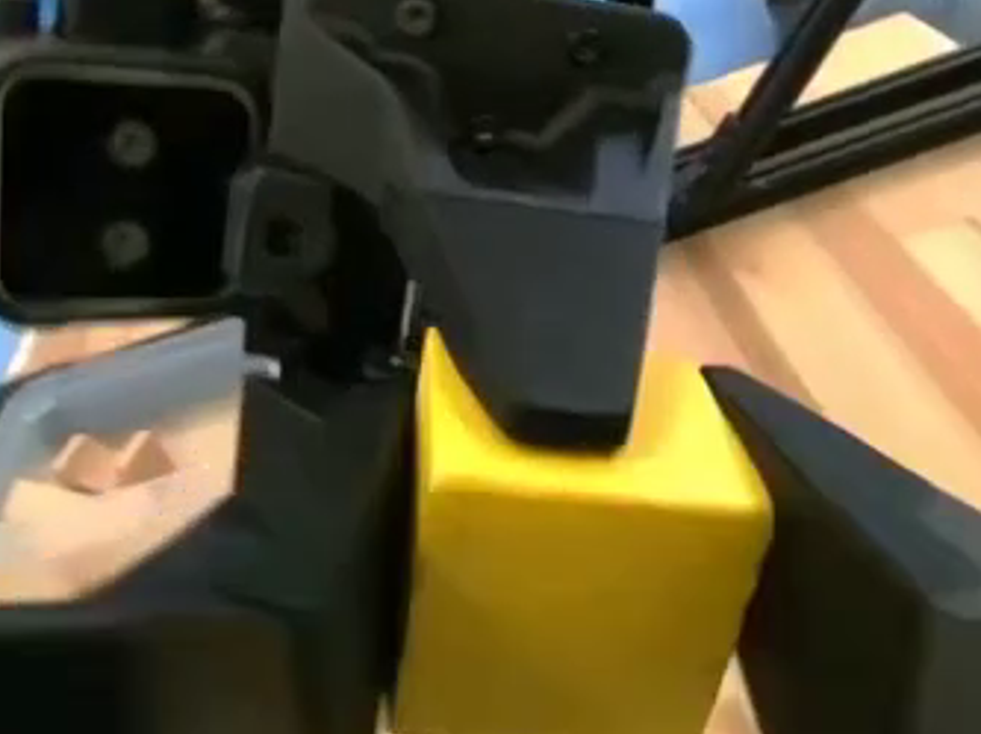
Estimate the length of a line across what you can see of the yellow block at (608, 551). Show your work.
Physical size ≈ 3.0 cm
Edge pixels: (415, 536), (759, 563)
Size in the image = √((759 - 415)² + (563 - 536)²) = 345 px
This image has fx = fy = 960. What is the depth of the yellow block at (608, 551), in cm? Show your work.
Depth = focal length × physical size / size in the image = 960 × 3.0 / 345 = 8.3 cm
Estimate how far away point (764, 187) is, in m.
0.598
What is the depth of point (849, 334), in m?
0.494
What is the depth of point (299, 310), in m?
0.169
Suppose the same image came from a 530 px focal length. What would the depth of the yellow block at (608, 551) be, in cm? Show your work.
Depth = focal length × physical size / size in the image = 530 × 3.0 / 345 = 4.6 cm
